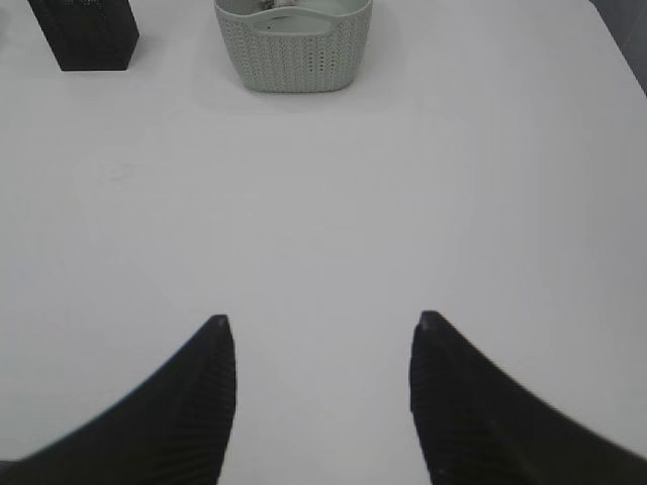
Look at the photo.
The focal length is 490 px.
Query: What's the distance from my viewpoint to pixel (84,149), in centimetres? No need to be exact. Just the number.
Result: 47
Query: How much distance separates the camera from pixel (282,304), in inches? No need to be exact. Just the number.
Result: 15
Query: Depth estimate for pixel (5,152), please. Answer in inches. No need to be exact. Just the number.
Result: 18
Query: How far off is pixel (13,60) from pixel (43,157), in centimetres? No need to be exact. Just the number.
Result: 18
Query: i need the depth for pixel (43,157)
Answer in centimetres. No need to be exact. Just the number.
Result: 46
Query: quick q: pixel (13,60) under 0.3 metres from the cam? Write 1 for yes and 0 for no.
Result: 0
